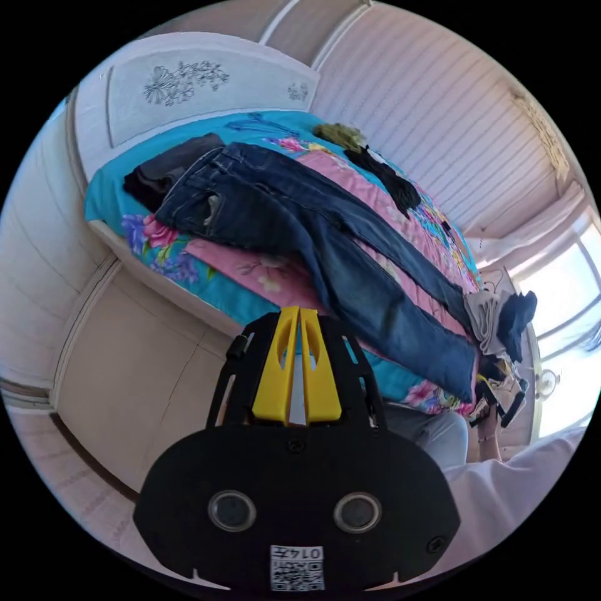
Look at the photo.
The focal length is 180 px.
lens-to-point (398,364) distance - 42.4 centimeters
Distance (point (457,358), point (398,364)) - 30.1 centimeters
3D distance between point (242,437) and point (282,239) - 34.2 centimeters
point (307,155) distance to camera - 68.6 centimeters
greater camera distance (point (242,437), point (457,358)) - point (457,358)
distance from camera to point (245,236) - 33.3 centimeters
distant one of point (282,239), point (422,282) - point (422,282)
